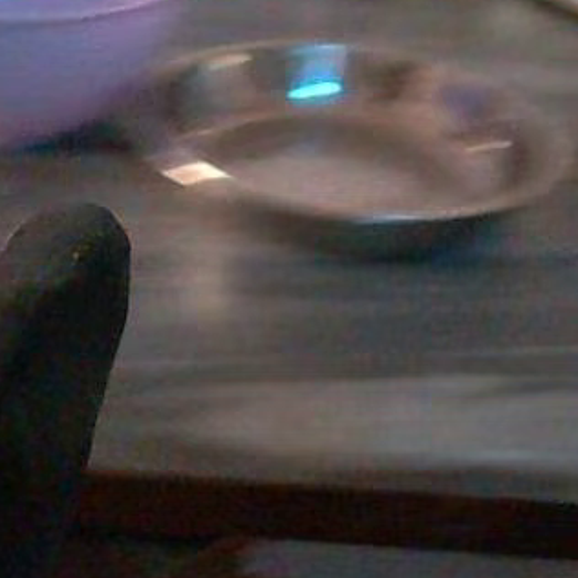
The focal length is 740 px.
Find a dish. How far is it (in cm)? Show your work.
Location: (377, 152)
Endpoints: (153, 91), (533, 199)
Size in pixels = √((533 − 153)² + (199 − 91)²) = 395 px
True size ≈ 14.6 cm
Distance = focal length × true size ÷ size in pixels = 740 × 14.6 ÷ 395 = 27.4 cm
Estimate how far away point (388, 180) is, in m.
0.291
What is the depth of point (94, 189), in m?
0.269
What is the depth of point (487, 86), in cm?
30.8
